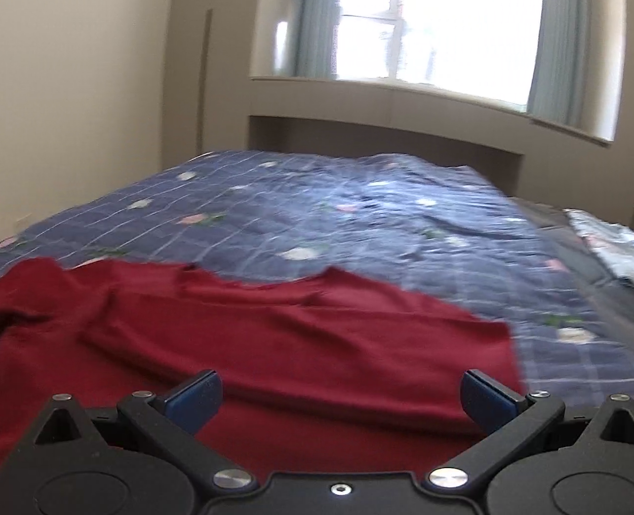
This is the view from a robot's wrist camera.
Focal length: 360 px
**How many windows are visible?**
One window.

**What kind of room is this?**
It looks like a bedroom with a bed near a window.

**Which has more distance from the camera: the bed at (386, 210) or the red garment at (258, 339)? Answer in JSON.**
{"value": "bed"}

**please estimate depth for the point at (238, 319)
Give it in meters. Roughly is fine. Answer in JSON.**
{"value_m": 0.32}

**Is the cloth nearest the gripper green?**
No, it's red.

